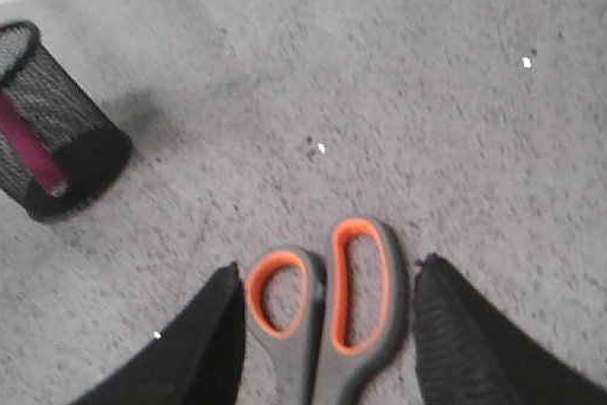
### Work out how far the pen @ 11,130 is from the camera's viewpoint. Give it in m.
0.342

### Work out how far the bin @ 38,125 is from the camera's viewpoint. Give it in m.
0.350

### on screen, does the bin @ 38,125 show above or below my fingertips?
above

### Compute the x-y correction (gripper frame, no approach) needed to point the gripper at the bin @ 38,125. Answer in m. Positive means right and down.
[-0.173, 0.040]

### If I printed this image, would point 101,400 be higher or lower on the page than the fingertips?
lower

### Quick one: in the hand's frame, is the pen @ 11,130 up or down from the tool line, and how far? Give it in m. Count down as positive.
0.040

